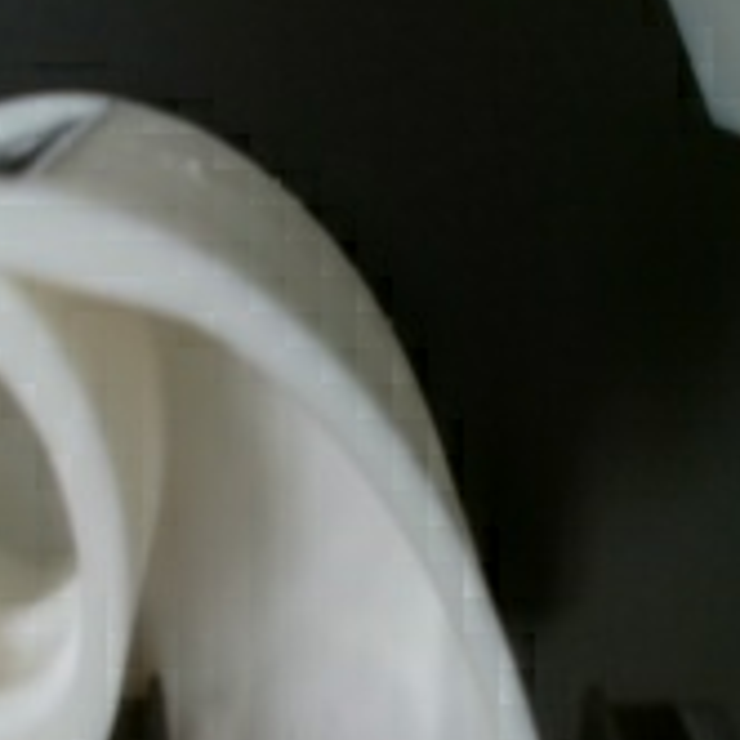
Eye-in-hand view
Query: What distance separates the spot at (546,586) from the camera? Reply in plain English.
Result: Somewhere near 97 millimeters.
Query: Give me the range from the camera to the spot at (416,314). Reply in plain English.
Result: About 88 millimeters from the camera.
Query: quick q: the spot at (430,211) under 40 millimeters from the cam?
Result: No.
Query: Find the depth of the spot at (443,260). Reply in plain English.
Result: It's roughly 88 millimeters from the lens.
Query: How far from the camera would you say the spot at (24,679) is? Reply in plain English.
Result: I'd estimate 70 millimeters.
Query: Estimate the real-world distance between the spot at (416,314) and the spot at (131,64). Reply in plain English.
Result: Close to 38 millimeters.
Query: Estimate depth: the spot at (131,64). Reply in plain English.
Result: I'd estimate 79 millimeters.
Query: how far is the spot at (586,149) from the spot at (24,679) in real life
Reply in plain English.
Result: Roughly 72 millimeters in a straight line.
